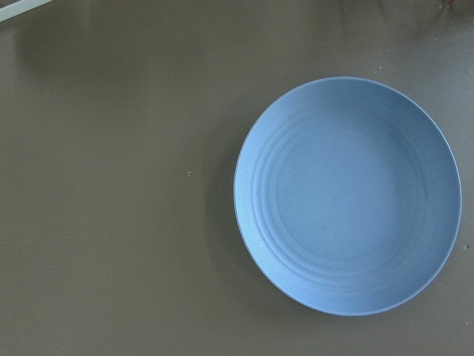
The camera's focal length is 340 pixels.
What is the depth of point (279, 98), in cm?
32.3
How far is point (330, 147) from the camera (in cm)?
35.1
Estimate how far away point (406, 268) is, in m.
0.339
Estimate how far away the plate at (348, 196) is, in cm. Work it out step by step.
Real size ~ 22.4 cm
Edges: (347, 77), (347, 315)
Apparent size = 315 - 77 = 238 px
Depth = focal length * real size / apparent size = 340 * 22.4 / 238 = 32.0 cm
